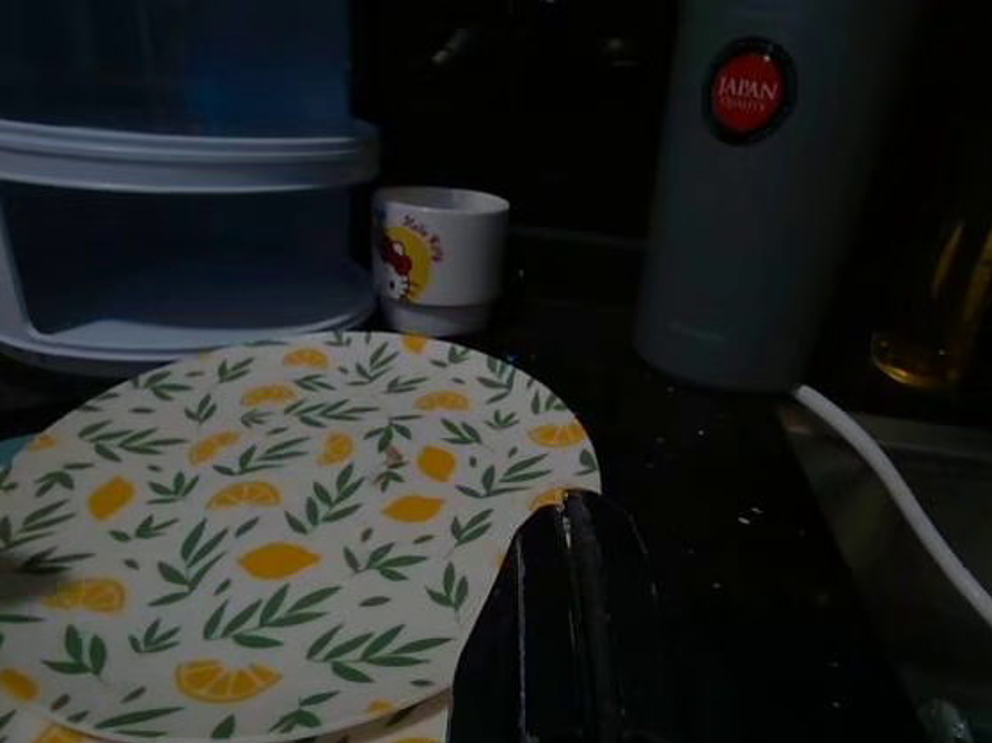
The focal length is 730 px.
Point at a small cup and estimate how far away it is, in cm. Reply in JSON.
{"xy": [437, 238], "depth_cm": 41.5}
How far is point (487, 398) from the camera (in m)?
0.291
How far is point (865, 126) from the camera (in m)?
0.349
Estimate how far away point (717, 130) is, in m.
0.362
